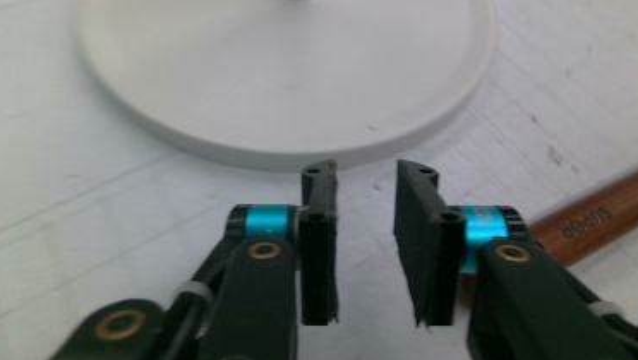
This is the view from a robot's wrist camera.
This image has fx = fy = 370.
Work out whether pixel (x=220, y=62) or pixel (x=232, y=258) is the more distant one. Answer: pixel (x=220, y=62)
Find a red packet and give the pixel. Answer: not in frame
Compare the depth of the handle and pixel (x=59, y=124); which is closer to the camera? Answer: the handle
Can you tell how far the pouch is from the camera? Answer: no pouch in view
